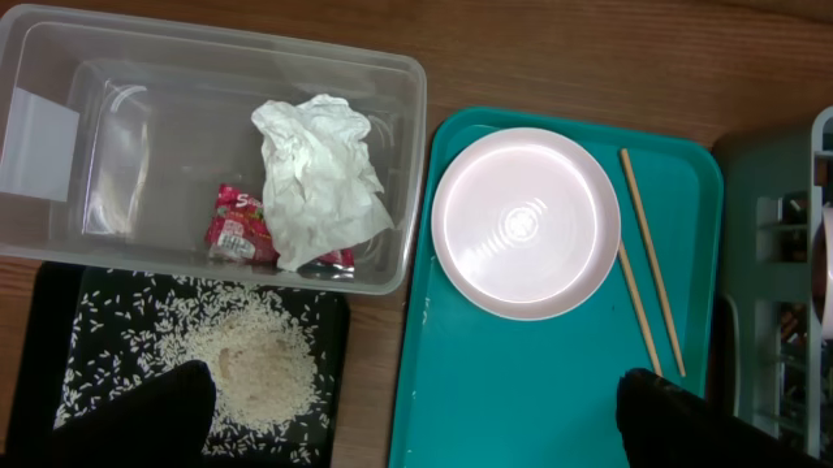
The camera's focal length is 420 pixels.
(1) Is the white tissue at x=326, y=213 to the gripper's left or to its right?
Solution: left
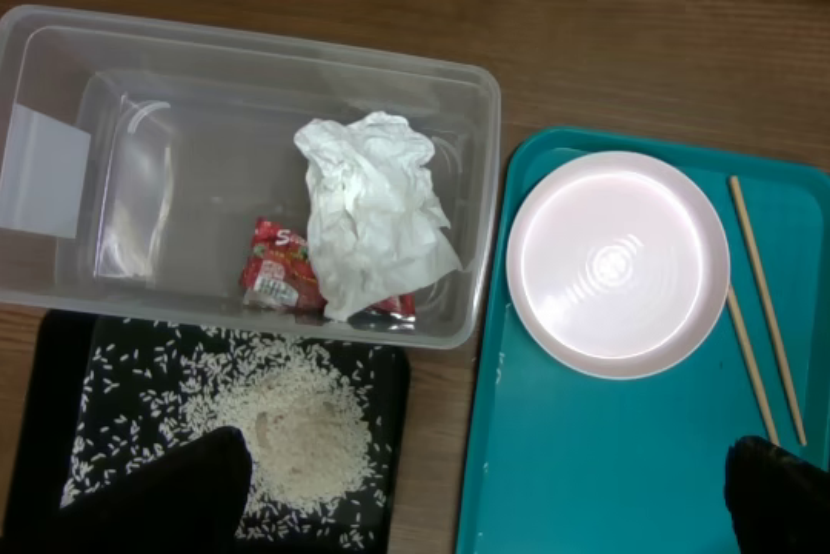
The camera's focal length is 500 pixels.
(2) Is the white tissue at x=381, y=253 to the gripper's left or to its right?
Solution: left
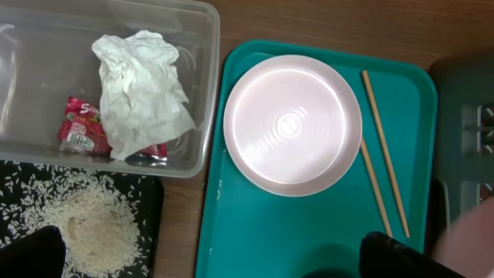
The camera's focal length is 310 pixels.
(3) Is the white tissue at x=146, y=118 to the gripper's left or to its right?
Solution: left
